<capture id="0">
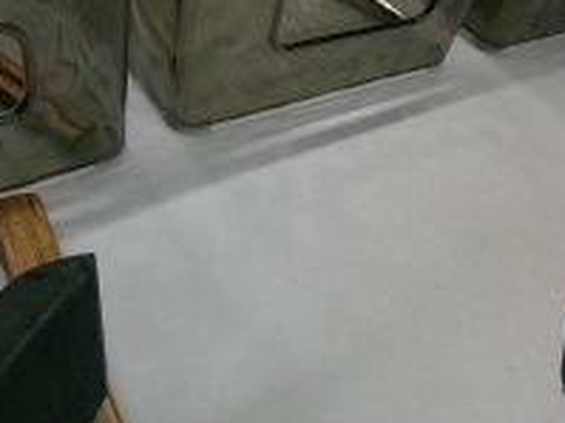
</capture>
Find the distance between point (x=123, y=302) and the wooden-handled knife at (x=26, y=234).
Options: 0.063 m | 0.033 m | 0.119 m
0.033 m
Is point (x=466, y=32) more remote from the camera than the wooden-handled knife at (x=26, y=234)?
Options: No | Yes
Yes
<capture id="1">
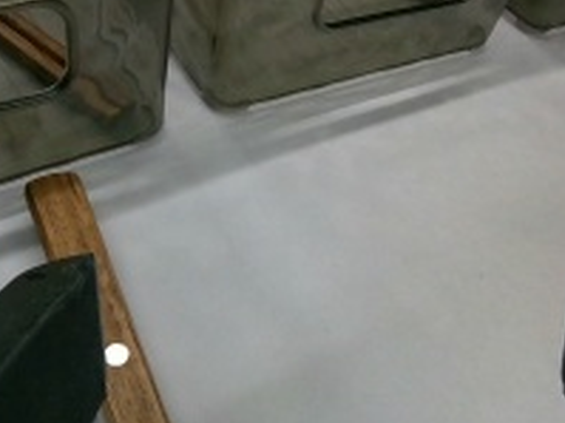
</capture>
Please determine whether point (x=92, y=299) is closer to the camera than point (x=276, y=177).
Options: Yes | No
Yes
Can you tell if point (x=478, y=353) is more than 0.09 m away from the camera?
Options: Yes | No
Yes
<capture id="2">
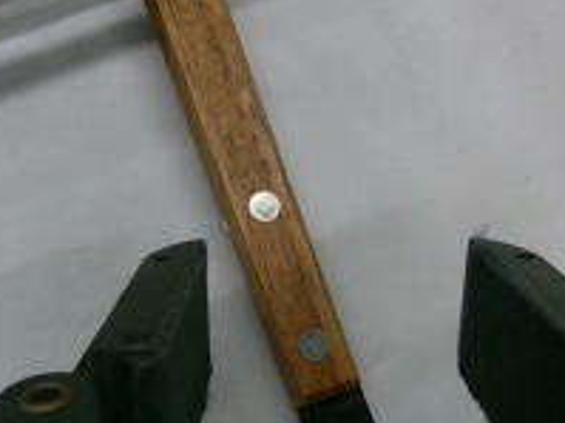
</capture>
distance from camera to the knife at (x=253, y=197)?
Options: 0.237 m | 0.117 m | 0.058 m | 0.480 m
0.117 m
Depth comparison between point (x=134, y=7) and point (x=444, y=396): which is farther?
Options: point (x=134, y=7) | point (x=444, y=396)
point (x=134, y=7)
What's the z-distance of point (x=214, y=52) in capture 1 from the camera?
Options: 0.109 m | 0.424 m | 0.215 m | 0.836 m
0.215 m
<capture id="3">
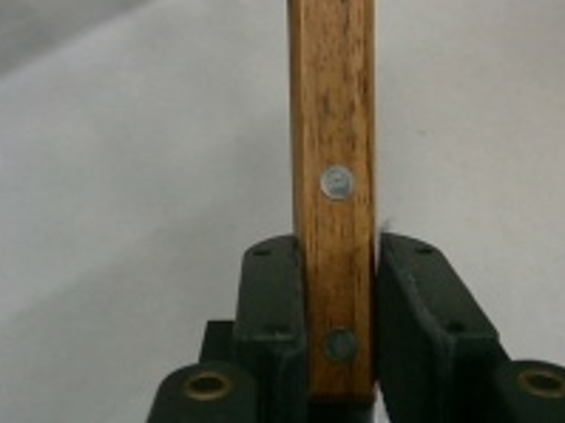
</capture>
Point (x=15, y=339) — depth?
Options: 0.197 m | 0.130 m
0.130 m
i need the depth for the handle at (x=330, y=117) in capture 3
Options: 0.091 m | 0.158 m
0.091 m
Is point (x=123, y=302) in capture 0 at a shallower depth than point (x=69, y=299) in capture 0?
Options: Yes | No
No
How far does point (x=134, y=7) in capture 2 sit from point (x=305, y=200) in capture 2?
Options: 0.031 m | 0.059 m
0.059 m
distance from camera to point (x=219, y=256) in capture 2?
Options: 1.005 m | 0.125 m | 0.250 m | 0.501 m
0.125 m
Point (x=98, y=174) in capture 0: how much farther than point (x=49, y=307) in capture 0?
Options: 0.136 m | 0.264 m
0.136 m
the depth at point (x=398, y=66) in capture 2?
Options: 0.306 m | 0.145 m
0.145 m
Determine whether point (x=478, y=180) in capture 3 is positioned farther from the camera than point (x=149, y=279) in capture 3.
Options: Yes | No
Yes
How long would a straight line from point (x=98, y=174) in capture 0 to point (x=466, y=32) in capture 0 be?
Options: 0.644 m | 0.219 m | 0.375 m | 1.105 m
0.219 m
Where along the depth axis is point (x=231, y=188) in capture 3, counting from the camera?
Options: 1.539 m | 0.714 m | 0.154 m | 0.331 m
0.154 m
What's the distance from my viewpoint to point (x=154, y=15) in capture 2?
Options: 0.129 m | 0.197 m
0.129 m
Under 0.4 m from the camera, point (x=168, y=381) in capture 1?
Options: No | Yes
Yes
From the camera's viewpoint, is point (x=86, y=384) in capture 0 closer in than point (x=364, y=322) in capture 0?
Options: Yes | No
Yes
